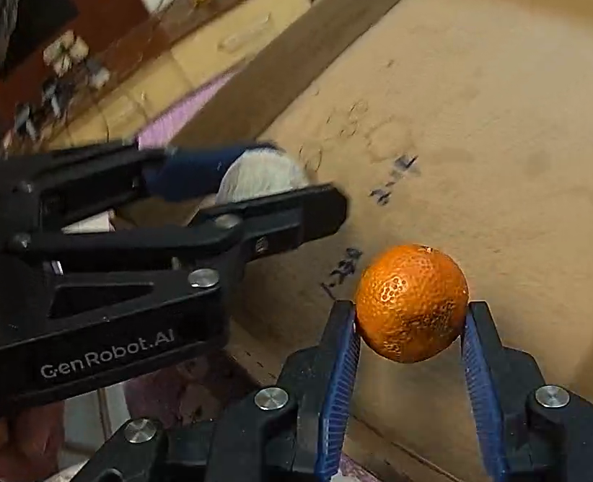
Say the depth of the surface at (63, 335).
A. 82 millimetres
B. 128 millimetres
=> A.
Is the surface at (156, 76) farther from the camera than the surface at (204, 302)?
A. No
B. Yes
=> B.
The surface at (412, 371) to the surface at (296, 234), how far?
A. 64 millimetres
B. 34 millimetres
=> A.
